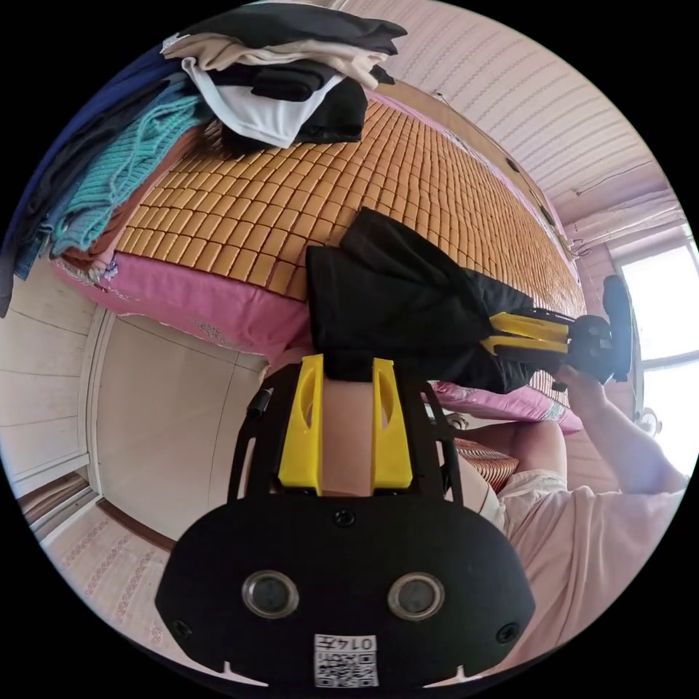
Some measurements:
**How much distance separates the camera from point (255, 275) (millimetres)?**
222 mm

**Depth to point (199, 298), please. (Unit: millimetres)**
219 mm

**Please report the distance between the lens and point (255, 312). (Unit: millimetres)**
239 mm

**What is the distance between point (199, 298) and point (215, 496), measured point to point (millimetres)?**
840 mm

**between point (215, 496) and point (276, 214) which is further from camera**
point (215, 496)

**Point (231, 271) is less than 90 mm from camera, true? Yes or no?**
no

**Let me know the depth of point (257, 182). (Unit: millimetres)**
229 mm

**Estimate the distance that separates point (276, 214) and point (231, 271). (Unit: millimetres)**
106 mm

